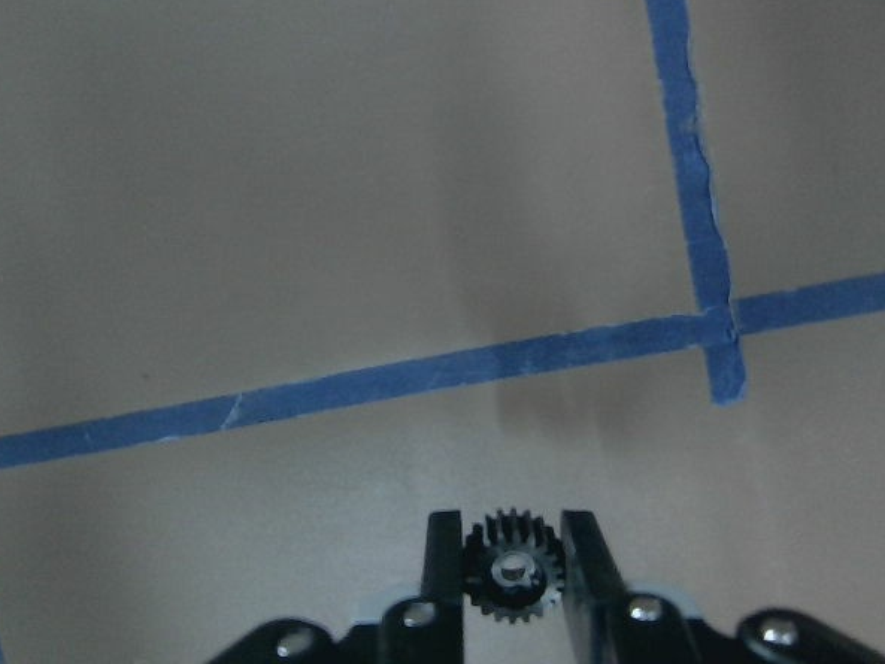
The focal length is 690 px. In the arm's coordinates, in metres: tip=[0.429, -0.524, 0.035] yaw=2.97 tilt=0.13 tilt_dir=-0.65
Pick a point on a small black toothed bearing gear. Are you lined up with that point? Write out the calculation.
Small black toothed bearing gear: at (512, 576)
Spot straight below the gripper: (510, 555)
Offset right in the image ≈ 0.002 m
Offset up in the image ≈ 0.004 m
Image right, in the arm's axes = (cos(yaw), sin(yaw)) = (cos(2.97), sin(2.97)) = (-0.985, 0.171)
Image up, in the arm's axes = (-sin(yaw), cos(yaw)) = (-0.171, -0.985)
Move = offset right * image right + offset up * image up = 0.002 * (-0.985, 0.171) + 0.004 * (-0.171, -0.985) = (-0.003, -0.004) m
Target = tip + move = (0.429, -0.524) + (-0.003, -0.004) = (0.426, -0.528) m
Distance to move = sqrt((-0.003)^2 + (-0.004)^2) = 0.005 m
Lined up (within 0.02 m)? 0.005 < 0.02, so yes
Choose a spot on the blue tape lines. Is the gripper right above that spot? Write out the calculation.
Blue tape lines: at (717, 339)
Spot straight below the gripper: (510, 555)
Offset right in the image ≈ 0.055 m
Offset up in the image ≈ 0.046 m
Image right, in the arm's axes = (cos(yaw), sin(yaw)) = (cos(2.97), sin(2.97)) = (-0.985, 0.171)
Image up, in the arm's axes = (-sin(yaw), cos(yaw)) = (-0.171, -0.985)
Move = offset right * image right + offset up * image up = 0.055 * (-0.985, 0.171) + 0.046 * (-0.171, -0.985) = (-0.062, -0.036) m
Target = tip + move = (0.429, -0.524) + (-0.062, -0.036) = (0.367, -0.560) m
Distance to move = sqrt((-0.062)^2 + (-0.036)^2) = 0.072 m
Lined up (within 0.02 m)? 0.072 >= 0.02, so no
